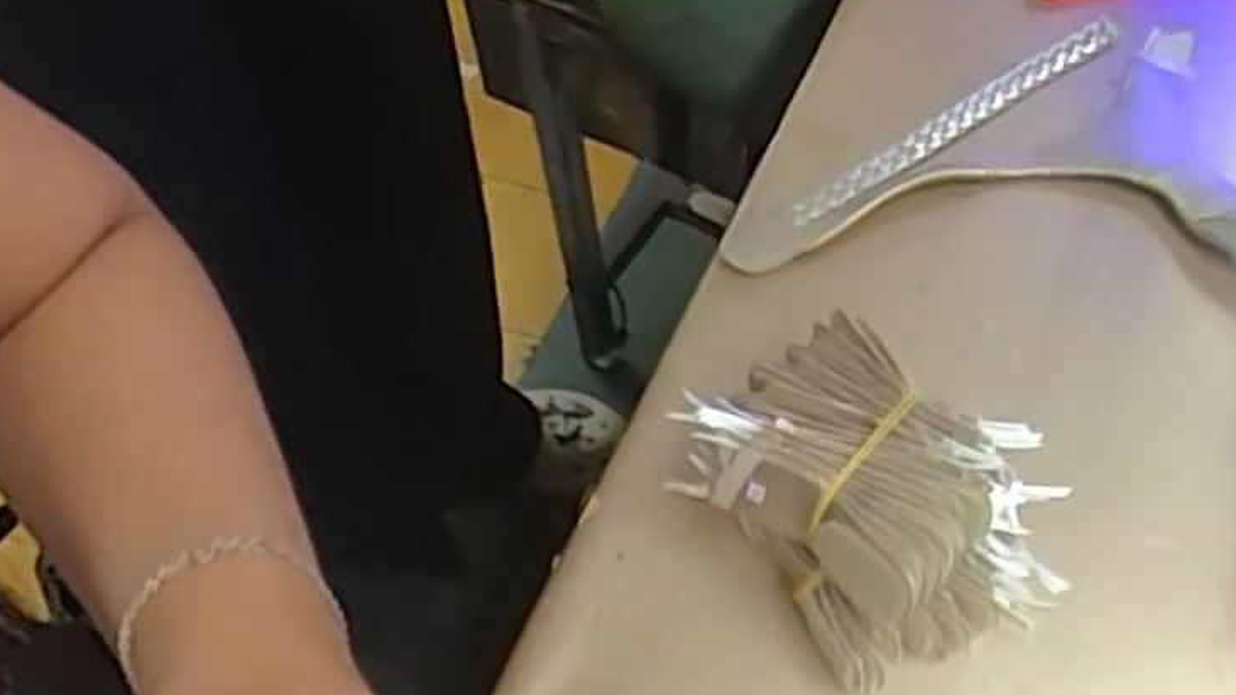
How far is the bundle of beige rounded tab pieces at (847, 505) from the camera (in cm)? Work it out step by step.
Opposite edges: (793, 343), (1024, 626)
Real size: about 11.3 cm
Size in pixels = sqrt((1024 - 793)^2 + (626 - 343)^2) = 365 px
Focal length: about 1200 px
Distance from the camera = focal length * real size / size in pixels = 1200 * 11.3 / 365 = 37.2 cm
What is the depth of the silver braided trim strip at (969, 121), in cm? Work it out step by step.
Opposite edges: (792, 222), (1114, 24)
Real size: about 15.9 cm
Size in pixels = sqrt((1114 - 792)^2 + (222 - 24)^2) = 378 px
Distance from the camera = focal length * real size / size in pixels = 1200 * 15.9 / 378 = 50.5 cm
